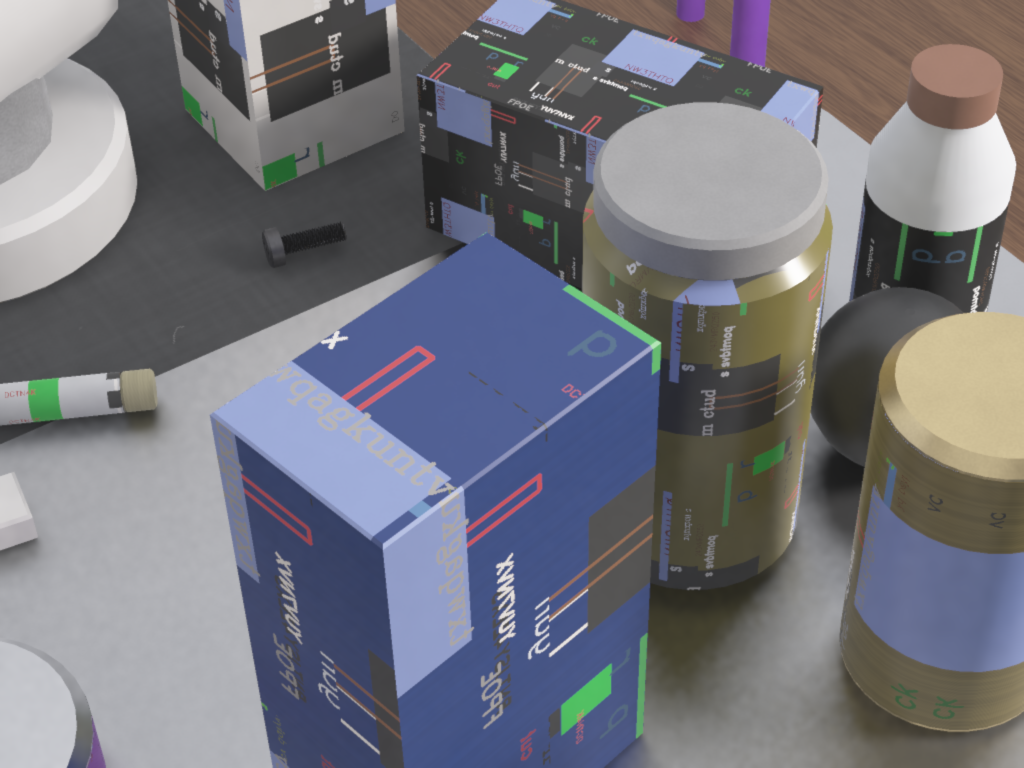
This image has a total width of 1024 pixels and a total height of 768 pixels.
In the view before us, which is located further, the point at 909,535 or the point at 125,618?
the point at 125,618

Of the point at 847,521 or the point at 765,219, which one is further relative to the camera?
the point at 847,521

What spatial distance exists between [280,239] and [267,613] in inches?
10.60

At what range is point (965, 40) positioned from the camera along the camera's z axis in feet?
6.38

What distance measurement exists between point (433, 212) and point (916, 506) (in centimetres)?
29.0

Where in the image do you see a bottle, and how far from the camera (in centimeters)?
(938,184), 66.4 centimeters

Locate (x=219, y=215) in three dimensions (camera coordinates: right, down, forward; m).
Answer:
(-0.118, -0.068, 0.800)

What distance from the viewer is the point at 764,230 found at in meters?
0.55

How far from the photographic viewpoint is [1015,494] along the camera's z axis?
534 millimetres

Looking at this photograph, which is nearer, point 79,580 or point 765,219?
point 765,219

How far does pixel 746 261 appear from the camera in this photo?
0.56 metres

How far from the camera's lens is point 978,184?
2.181 ft

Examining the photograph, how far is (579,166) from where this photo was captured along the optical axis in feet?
2.37

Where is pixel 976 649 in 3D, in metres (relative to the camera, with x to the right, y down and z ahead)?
(0.136, 0.078, 0.581)

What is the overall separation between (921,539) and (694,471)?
3.15 inches

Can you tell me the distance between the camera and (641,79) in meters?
0.73

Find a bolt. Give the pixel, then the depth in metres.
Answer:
[299, 241], 0.774 metres

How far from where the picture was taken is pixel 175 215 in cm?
80.1

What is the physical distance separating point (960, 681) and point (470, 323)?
7.81 inches
